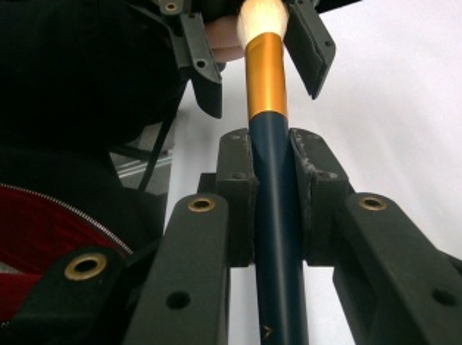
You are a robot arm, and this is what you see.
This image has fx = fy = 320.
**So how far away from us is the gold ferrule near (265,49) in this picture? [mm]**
111 mm.

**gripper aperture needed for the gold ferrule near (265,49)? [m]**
0.013 m.

